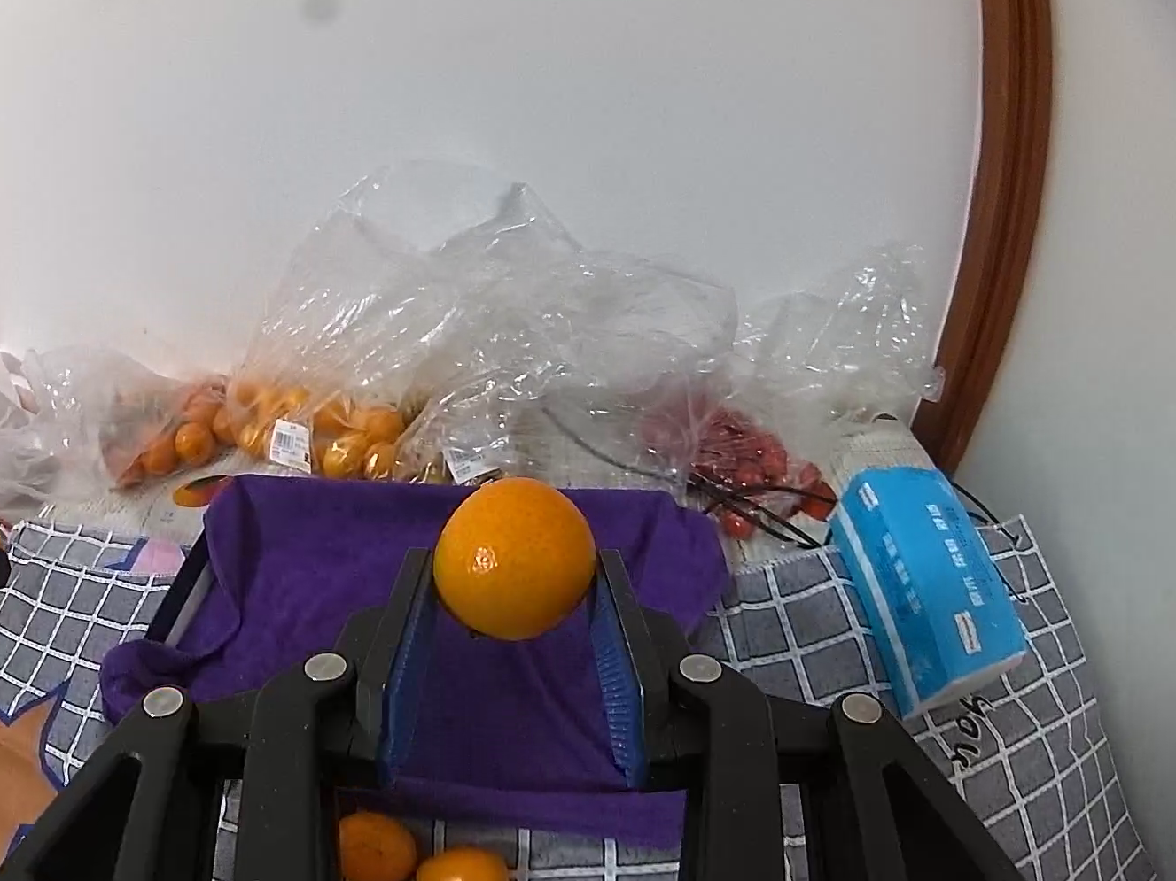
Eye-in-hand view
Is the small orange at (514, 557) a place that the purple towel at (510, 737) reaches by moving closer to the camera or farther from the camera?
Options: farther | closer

closer

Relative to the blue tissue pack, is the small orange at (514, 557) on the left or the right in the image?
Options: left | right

left

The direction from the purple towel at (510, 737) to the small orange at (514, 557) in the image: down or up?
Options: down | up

up

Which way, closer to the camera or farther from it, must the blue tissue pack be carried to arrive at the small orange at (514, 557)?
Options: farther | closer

closer

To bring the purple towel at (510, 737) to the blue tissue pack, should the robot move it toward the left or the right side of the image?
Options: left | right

right

